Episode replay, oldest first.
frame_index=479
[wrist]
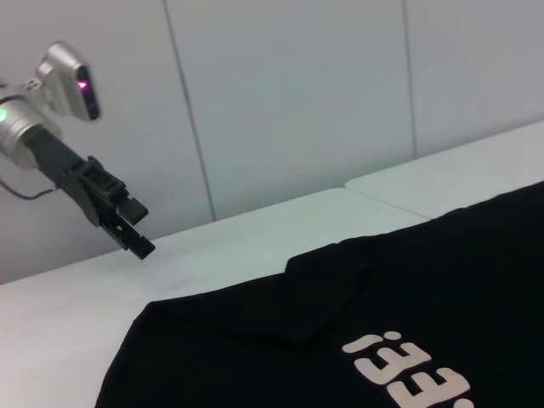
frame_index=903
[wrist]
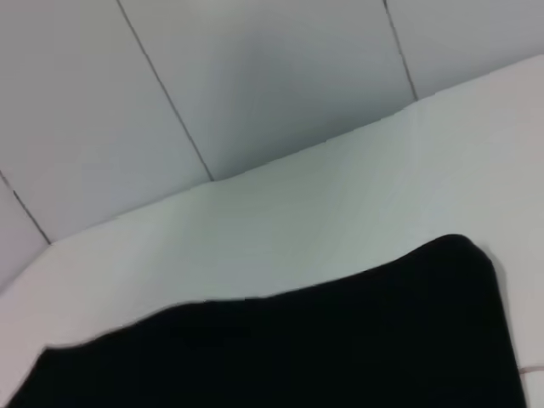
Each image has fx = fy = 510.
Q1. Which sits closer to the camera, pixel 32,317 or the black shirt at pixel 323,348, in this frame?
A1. black shirt at pixel 323,348

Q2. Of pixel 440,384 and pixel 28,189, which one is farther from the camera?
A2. pixel 28,189

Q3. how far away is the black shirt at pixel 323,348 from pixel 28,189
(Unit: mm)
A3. 830

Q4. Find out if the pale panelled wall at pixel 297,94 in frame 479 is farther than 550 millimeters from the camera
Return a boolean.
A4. True

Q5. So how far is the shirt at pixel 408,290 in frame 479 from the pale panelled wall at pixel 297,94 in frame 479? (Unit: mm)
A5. 452

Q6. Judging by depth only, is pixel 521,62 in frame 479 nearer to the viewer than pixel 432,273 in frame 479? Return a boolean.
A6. False

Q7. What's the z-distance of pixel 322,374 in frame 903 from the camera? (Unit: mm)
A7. 373

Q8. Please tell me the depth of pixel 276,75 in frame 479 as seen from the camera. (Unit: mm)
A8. 833

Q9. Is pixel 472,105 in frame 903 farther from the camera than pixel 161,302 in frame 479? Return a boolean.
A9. True

